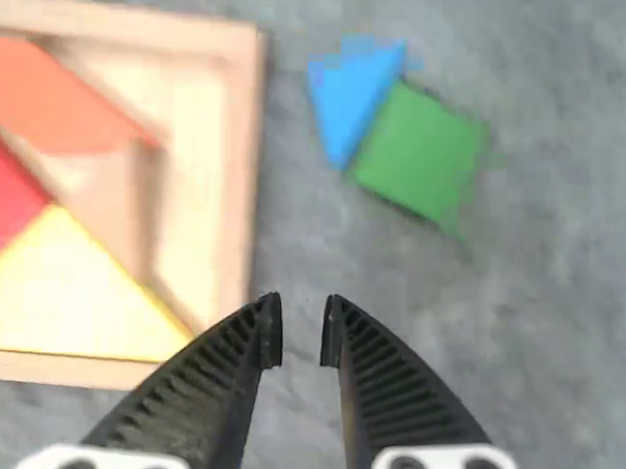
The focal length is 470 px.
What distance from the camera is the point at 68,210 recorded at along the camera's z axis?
15.8 cm

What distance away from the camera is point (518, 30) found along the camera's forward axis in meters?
0.17

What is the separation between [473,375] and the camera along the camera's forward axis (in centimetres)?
17.8

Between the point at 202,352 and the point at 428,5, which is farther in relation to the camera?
the point at 428,5

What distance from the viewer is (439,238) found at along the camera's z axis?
172 mm

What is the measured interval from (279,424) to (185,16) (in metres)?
0.15

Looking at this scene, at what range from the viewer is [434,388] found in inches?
3.63

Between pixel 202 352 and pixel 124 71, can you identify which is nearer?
pixel 202 352

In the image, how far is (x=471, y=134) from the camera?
162 millimetres

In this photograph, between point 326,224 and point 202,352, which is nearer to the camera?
point 202,352

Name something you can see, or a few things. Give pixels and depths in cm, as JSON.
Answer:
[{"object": "wooden tray", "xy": [240, 144], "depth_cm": 15.4}]

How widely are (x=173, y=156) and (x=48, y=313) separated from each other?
6.6 cm

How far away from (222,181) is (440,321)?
3.75 inches

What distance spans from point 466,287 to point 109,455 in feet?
0.45

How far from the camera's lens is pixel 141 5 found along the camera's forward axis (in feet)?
0.51

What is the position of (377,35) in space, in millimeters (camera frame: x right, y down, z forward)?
(22, -69, 162)

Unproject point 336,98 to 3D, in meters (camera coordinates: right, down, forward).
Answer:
(0.008, -0.045, 0.156)

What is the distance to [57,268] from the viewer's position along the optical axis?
15.7 cm
